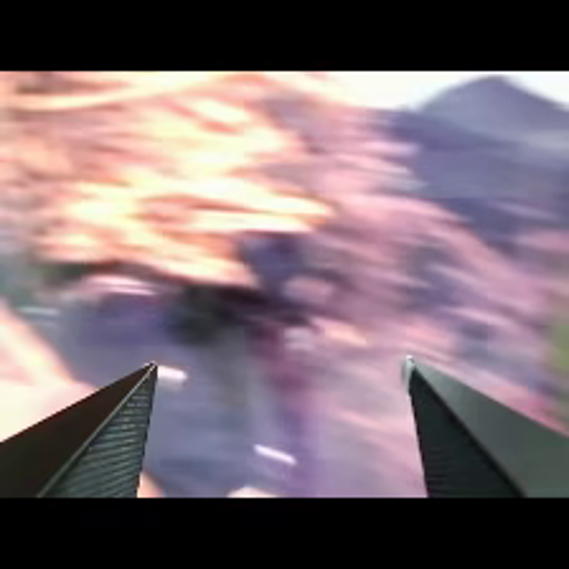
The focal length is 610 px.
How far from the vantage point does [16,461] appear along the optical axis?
4.55 inches

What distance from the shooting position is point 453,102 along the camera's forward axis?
31.2cm

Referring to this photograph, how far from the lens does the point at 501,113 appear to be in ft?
1.021

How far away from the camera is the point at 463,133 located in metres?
0.314

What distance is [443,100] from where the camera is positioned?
313mm

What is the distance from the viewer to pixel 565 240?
31.5 cm
